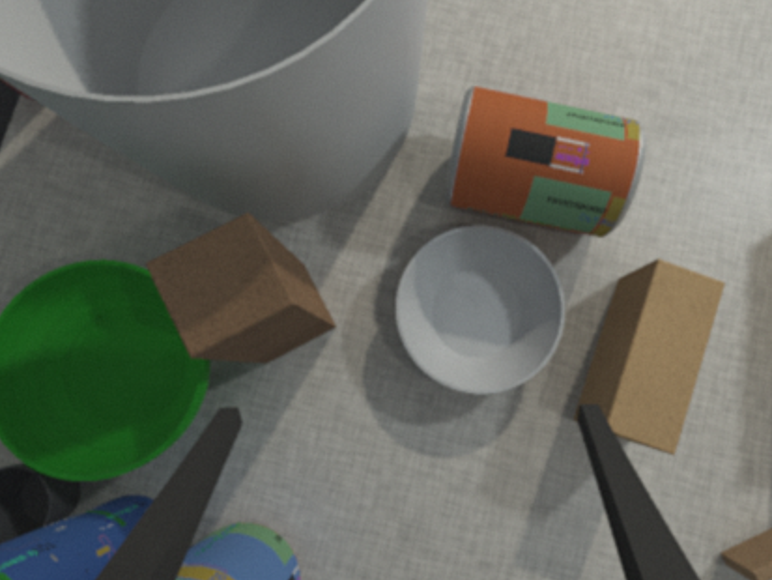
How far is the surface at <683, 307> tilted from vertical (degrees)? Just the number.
90
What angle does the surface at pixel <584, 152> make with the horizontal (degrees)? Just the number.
7
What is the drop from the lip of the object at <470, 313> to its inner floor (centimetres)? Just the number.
3
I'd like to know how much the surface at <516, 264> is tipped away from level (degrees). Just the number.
51
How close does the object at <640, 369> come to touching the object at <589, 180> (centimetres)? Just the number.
3
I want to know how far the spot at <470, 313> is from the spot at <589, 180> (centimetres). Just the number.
11
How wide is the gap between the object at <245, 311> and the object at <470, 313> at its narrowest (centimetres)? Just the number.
4
